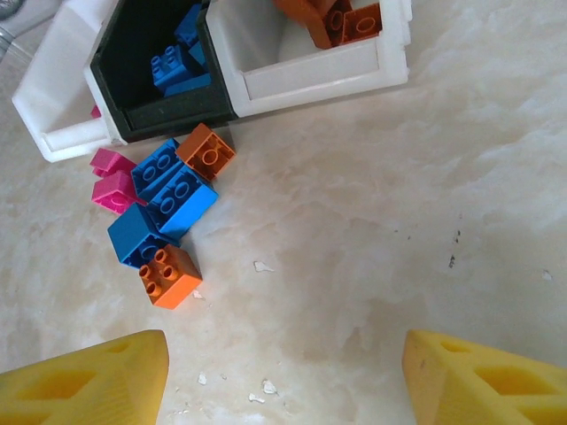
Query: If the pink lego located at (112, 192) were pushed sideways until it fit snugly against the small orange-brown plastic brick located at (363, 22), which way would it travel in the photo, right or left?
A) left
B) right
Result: B
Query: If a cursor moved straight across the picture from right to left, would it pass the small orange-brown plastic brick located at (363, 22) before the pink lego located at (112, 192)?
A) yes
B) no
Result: A
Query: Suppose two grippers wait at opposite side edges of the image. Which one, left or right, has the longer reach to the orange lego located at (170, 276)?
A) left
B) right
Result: B
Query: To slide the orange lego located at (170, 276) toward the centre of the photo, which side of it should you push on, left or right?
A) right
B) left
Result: B
